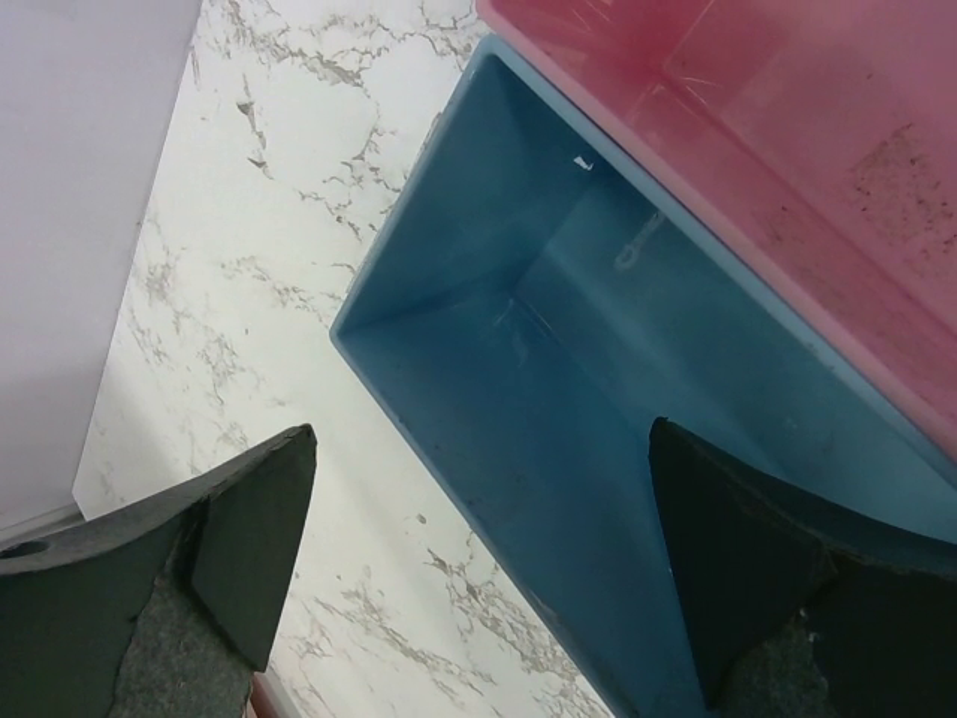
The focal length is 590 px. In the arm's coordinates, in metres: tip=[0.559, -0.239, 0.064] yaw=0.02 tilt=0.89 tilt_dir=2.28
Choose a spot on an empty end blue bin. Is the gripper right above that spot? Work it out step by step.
Empty end blue bin: pixel (598, 376)
Going straight down, the gripper lands at: (480, 434)
Error right in the picture ≈ 0.011 m
Error up in the picture ≈ 0.007 m
Picture right, in the arm's axes = (cos(yaw), sin(yaw)) = (cos(0.02), sin(0.02)) = (1.000, 0.020)
Picture up, in the arm's axes = (-sin(yaw), cos(yaw)) = (-0.020, 1.000)
Move = error right × picture right + error up × picture up = 0.011 × (1.000, 0.020) + 0.007 × (-0.020, 1.000) = (0.011, 0.007) m
Goal = tip + move = (0.559, -0.239) + (0.011, 0.007) = (0.570, -0.232) m
Distance to move = √(0.011² + 0.007²) = 0.013 m
Lined up (within 0.02 m)? 0.013 < 0.02, so yes
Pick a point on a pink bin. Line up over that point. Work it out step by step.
Pink bin: pixel (778, 121)
Going straight down, the gripper lands at: (480, 434)
Error right in the picture ≈ 0.054 m
Error up in the picture ≈ 0.074 m
Picture right, in the arm's axes = (cos(yaw), sin(yaw)) = (cos(0.02), sin(0.02)) = (1.000, 0.020)
Picture up, in the arm's axes = (-sin(yaw), cos(yaw)) = (-0.020, 1.000)
Move = error right × picture right + error up × picture up = 0.054 × (1.000, 0.020) + 0.074 × (-0.020, 1.000) = (0.053, 0.075) m
Goal = tip + move = (0.559, -0.239) + (0.053, 0.075) = (0.612, -0.164) m
Distance to move = √(0.053² + 0.075²) = 0.092 m
Already lined up (within 0.02 m)? 0.092 ≥ 0.02, so no
